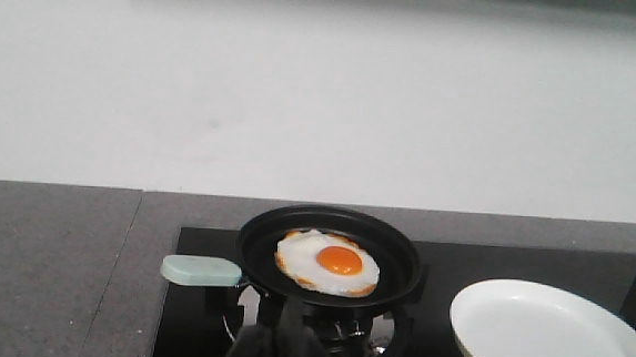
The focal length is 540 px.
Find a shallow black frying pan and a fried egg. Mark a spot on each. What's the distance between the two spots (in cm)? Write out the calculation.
Shallow black frying pan: pixel (258, 246), depth ≈ 49.6 cm
Fried egg: pixel (326, 264), depth ≈ 47.7 cm
Difference across the image ≈ 6.3 cm
Depth difference = 49.6 − 47.7 = 1.9 cm
Straight-line distance = √(difference across the image² + depth difference²) = √(6.3² + 1.9²) = 6.6 cm
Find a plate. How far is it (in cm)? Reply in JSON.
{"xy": [543, 346], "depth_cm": 52.1}
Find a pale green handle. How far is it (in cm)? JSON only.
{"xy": [199, 269], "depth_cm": 39.1}
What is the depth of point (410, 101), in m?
0.690
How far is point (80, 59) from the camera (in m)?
0.643
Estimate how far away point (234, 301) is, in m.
0.501
